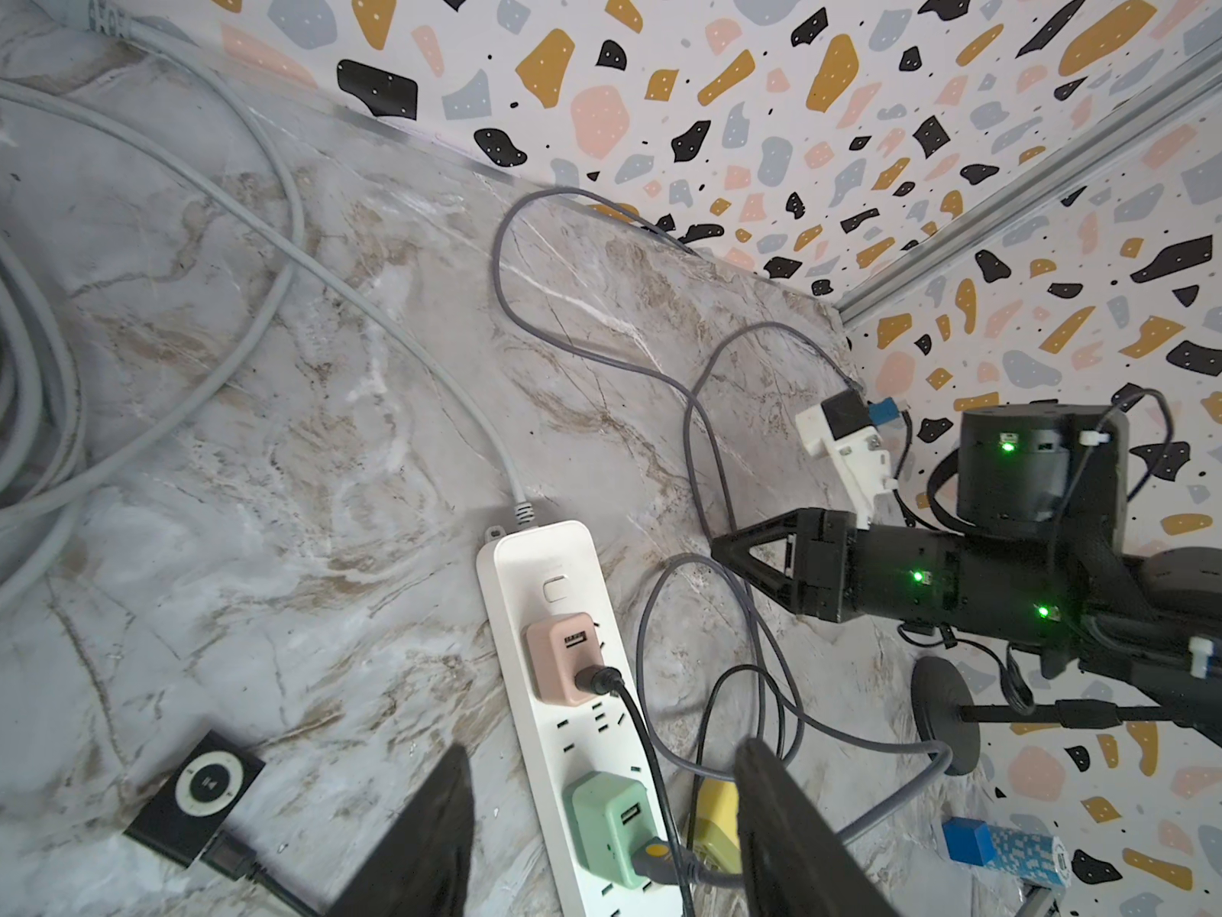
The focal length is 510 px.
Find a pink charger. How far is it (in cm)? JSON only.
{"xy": [560, 655], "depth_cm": 25.7}
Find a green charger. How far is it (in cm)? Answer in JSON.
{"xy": [606, 819], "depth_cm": 25.5}
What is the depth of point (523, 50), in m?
0.38
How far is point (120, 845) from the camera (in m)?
0.21
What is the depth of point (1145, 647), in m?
0.23
